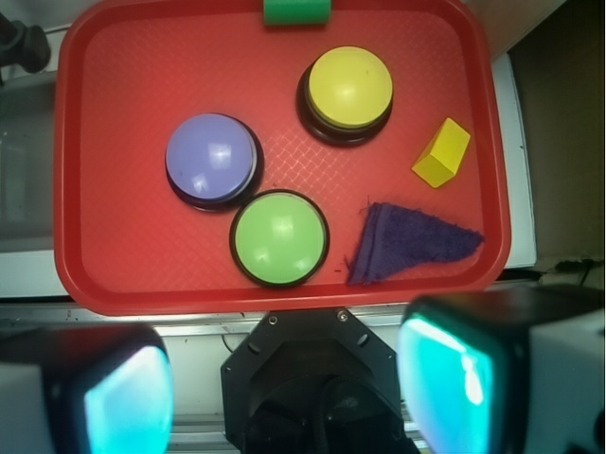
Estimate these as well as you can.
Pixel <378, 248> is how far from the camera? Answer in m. 0.28 metres
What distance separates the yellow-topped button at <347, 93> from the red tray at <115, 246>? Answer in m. 0.24 metres
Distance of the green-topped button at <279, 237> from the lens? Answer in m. 0.25 metres
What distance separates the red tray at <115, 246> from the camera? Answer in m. 0.28 metres
